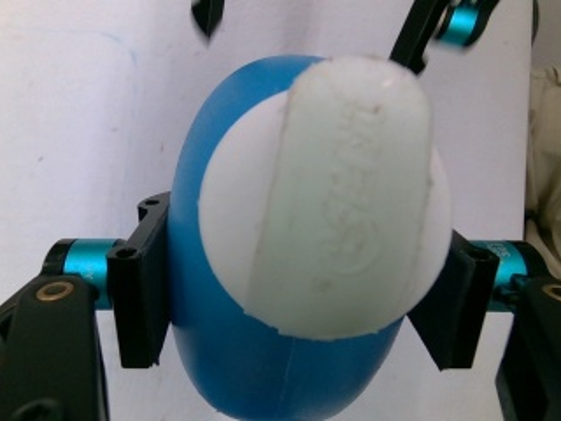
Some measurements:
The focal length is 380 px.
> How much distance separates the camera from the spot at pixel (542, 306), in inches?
~2.8 inches.
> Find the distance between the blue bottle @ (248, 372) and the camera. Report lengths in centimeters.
~8.2 centimeters.
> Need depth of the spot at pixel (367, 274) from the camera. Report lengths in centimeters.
~6.3 centimeters.
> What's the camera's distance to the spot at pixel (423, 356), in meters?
~0.280 meters.
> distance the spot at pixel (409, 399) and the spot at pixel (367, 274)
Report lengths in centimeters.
~25.9 centimeters.
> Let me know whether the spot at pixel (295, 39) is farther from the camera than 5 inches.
Yes.
